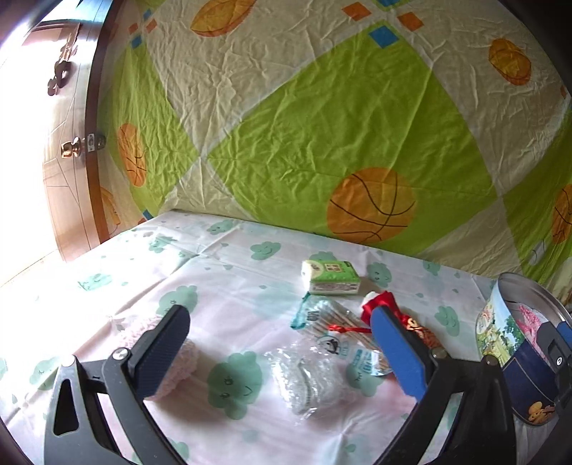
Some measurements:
### How much farther into the scene does the spot at pixel (171, 243) lie than the spot at pixel (435, 317)?
a. 0.061 m
b. 0.030 m
c. 0.124 m
d. 0.251 m
c

### Find how much deeper the spot at pixel (163, 180) is than the spot at pixel (174, 415) in this image.
a. 0.134 m
b. 0.208 m
c. 0.322 m
c

### Is it the spot at pixel (369, 333) or the spot at pixel (279, 206) that's farther from the camera?
a. the spot at pixel (369, 333)
b. the spot at pixel (279, 206)
b

### How far off is the spot at pixel (289, 125) from whoever took this picture?
a. 0.107 m
b. 0.182 m
c. 0.063 m
d. 0.309 m
d

